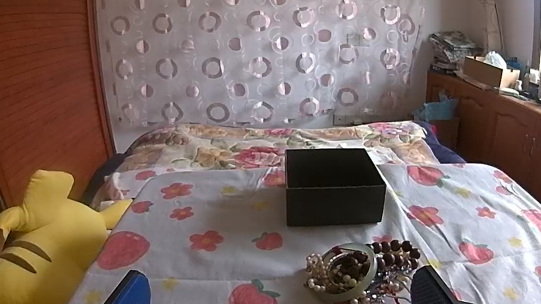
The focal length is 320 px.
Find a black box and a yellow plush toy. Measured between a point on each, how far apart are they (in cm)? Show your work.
Black box: at (338, 175), depth ≈ 51.0 cm
Yellow plush toy: at (29, 281), depth ≈ 42.2 cm
Difference across the image ≈ 56.8 cm
Depth difference = 51.0 - 42.2 = 8.8 cm
Distance = sqrt(difference across the image^2 + depth difference^2) = sqrt(56.8^2 + 8.8^2) = 57.5 cm
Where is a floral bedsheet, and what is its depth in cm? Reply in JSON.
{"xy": [183, 147], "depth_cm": 133.8}
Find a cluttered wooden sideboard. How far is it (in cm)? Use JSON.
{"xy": [527, 139], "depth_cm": 130.3}
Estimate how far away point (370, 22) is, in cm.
202.4
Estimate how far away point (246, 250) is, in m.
0.38
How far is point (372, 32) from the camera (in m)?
2.06
